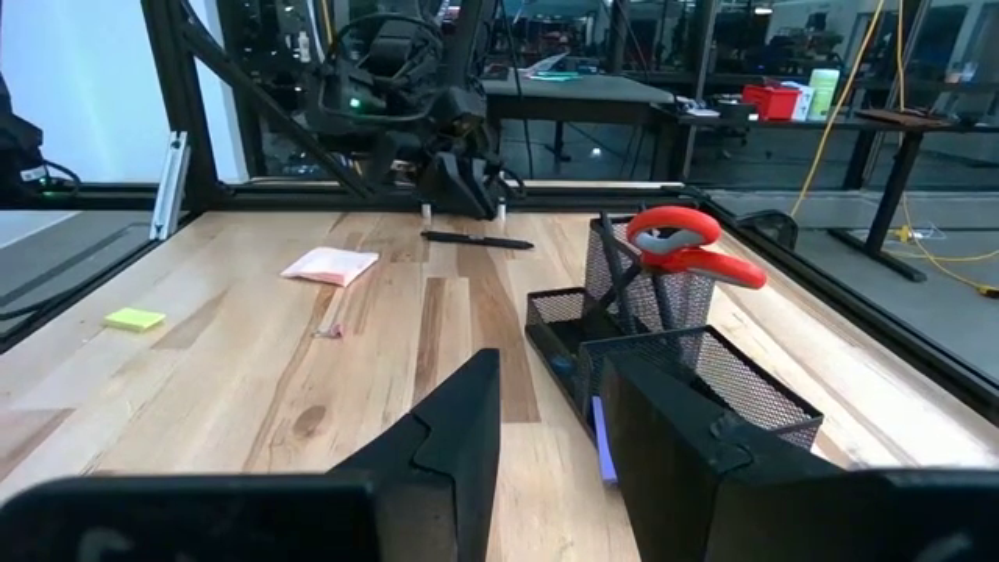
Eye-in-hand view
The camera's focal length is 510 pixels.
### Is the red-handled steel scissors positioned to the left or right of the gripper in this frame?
right

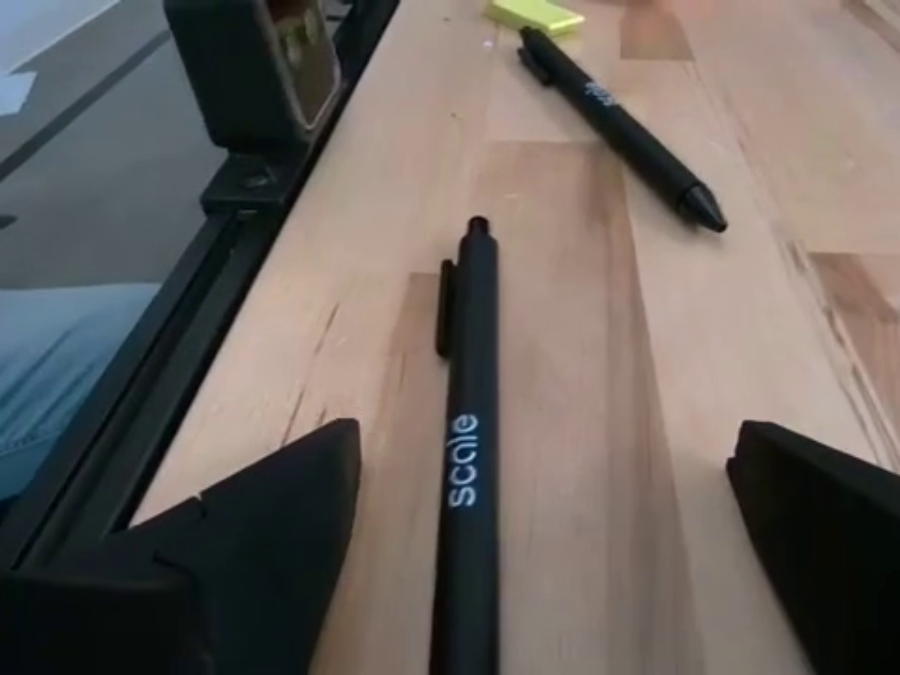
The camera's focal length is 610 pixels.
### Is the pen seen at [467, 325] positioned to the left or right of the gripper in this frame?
left

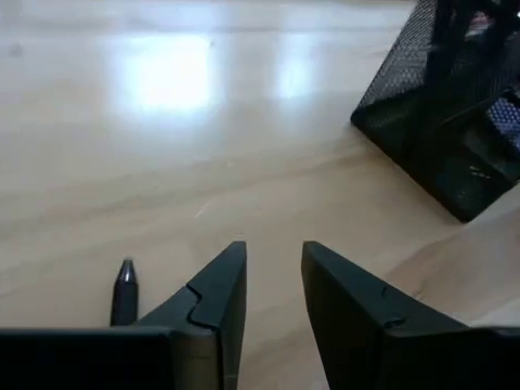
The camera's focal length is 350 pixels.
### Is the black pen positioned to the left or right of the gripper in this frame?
left

